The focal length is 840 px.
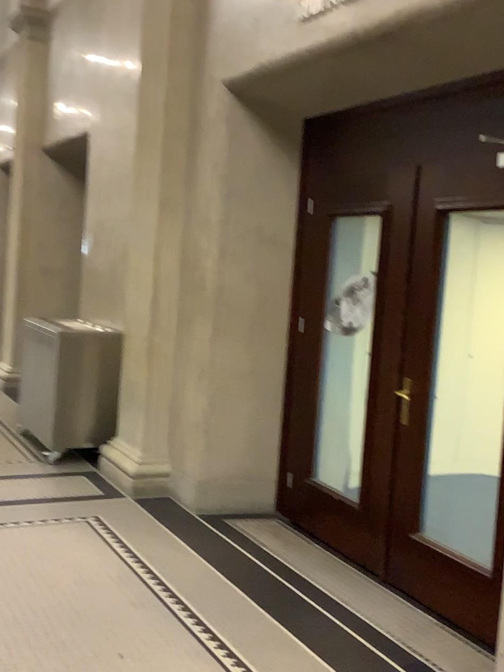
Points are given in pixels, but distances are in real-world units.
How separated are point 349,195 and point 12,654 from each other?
3002mm

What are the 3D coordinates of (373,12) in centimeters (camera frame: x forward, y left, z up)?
(381, -56, 147)

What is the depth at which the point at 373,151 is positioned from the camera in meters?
4.74

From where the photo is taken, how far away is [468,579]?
3989 millimetres

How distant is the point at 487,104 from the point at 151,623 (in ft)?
9.18

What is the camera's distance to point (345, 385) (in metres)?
4.95

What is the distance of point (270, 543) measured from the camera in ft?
16.1

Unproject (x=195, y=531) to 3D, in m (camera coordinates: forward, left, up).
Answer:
(5.02, 0.33, -1.15)

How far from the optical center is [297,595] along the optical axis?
4.17 m

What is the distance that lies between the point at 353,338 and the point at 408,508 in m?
1.03

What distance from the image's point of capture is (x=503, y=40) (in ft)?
11.4

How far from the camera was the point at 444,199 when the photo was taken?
164 inches

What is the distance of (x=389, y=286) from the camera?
14.8 ft

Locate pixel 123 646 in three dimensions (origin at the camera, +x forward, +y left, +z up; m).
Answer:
(3.49, 0.52, -1.26)

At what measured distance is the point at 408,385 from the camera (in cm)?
435
